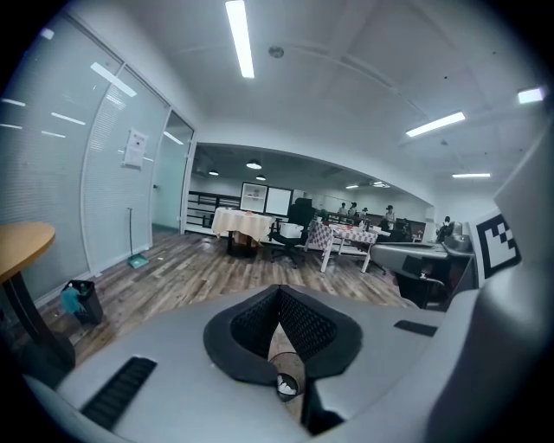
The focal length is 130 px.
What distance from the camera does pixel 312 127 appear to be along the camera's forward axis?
2.510m

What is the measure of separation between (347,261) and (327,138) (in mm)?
2831

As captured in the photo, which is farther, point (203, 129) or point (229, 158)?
point (229, 158)

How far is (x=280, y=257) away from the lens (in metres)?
2.372

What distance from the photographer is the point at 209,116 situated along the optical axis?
7.757 feet

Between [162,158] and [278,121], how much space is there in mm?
2489

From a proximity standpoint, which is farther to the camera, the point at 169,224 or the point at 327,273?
the point at 169,224

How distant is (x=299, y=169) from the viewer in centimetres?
445.5

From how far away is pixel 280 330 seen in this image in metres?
0.896

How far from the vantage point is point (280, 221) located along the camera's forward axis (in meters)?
2.420

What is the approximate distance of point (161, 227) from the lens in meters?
2.415

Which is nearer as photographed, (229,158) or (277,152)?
(277,152)

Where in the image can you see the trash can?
[285, 387]

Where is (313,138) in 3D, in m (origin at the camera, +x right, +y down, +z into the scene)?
(0.802, -1.854, 2.576)

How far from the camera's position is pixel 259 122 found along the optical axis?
8.095ft

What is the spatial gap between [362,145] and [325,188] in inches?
86.18

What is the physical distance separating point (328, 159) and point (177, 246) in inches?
138.72

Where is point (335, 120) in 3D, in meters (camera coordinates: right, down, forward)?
(1.340, -2.358, 2.447)
